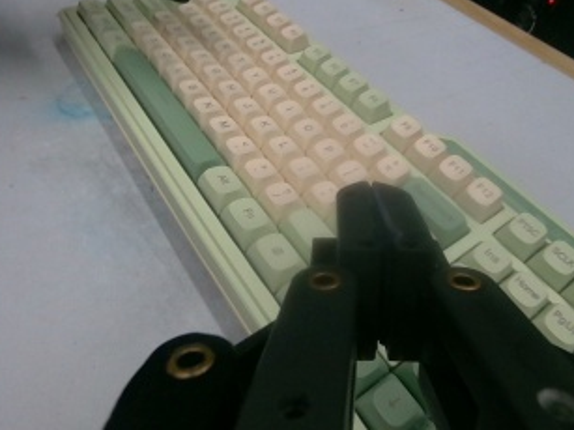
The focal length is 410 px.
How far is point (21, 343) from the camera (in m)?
0.153
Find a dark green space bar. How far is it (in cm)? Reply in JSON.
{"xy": [193, 150], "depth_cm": 19.9}
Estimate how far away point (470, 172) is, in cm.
20.4
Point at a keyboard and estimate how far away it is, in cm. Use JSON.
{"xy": [260, 126], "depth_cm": 21.6}
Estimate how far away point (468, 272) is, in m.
0.075
